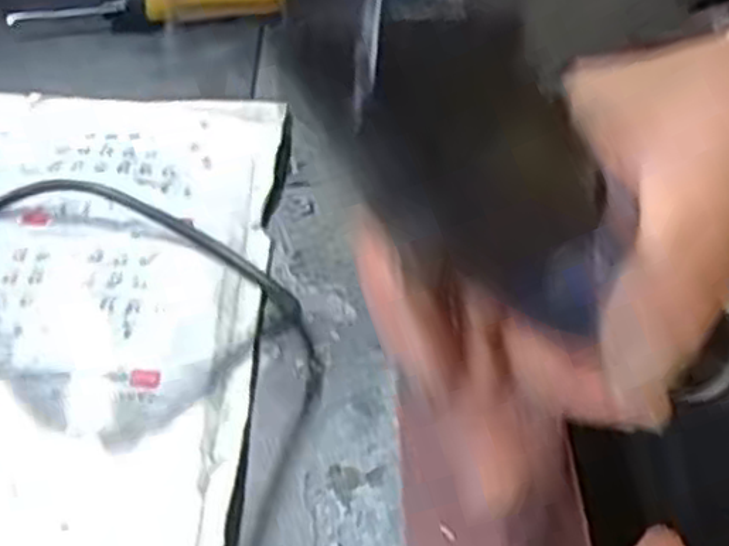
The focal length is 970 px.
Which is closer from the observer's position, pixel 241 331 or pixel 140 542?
pixel 140 542

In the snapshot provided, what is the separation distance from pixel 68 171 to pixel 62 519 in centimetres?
15.1

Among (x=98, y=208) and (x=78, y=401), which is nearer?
(x=78, y=401)

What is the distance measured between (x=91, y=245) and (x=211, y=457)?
0.10 metres

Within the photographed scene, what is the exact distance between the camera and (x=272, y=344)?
31.1cm

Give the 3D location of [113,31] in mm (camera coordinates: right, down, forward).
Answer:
(-116, -112, 441)

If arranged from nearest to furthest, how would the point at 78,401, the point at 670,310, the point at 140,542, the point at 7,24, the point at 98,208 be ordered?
the point at 670,310, the point at 140,542, the point at 78,401, the point at 98,208, the point at 7,24

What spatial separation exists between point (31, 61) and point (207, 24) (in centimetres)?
8.2

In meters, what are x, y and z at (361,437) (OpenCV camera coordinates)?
(-0.001, 0.049, 0.288)

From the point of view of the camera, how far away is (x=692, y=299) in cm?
19.7

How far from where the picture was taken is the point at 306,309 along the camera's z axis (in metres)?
0.33

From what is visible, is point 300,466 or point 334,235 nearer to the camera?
point 300,466

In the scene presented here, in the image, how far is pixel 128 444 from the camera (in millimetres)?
284

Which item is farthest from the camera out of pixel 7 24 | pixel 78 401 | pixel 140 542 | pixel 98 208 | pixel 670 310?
pixel 7 24

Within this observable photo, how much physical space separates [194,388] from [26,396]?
52 millimetres

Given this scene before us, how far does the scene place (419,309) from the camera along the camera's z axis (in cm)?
20.5

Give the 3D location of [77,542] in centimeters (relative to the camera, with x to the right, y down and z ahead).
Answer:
(-7.8, 7.3, 26.2)

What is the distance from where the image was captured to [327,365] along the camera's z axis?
30.7 centimetres

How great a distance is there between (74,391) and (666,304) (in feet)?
0.59

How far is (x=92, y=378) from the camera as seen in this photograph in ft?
0.98

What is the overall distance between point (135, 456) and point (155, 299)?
6.2cm

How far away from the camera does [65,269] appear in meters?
0.33

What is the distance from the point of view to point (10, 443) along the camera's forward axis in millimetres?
284
